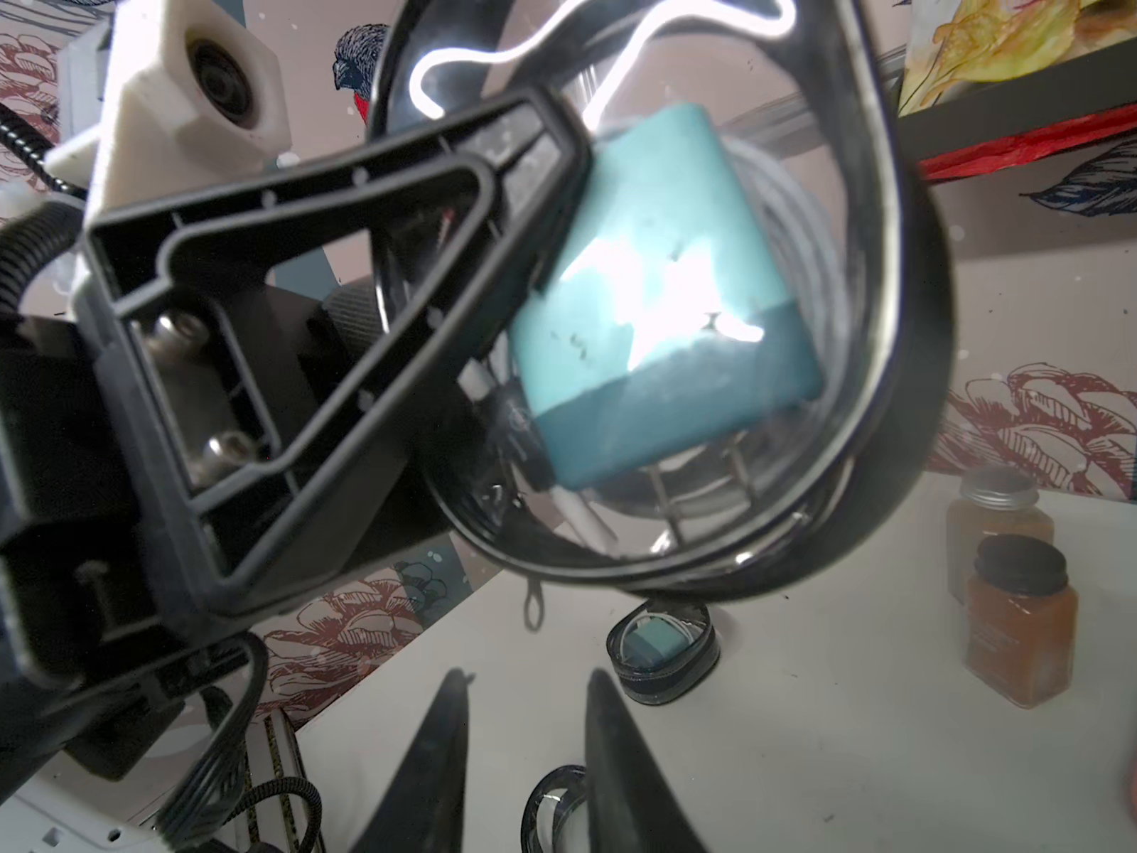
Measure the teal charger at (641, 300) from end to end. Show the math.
True size ≈ 4.1 cm
Endpoints: (592, 171), (697, 444)
Size in pixels = √((697 − 592)² + (444 − 171)²) = 292 px
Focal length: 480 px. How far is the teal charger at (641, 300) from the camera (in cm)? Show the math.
Distance from the camera = focal length × true size ÷ size in pixels = 480 × 4.1 ÷ 292 = 6.7 cm
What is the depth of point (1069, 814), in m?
0.28
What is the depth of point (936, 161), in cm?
37.1
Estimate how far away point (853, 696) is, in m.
0.38
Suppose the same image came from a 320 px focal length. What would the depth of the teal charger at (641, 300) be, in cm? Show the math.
Distance from the camera = focal length × true size ÷ size in pixels = 320 × 4.1 ÷ 292 = 4.5 cm
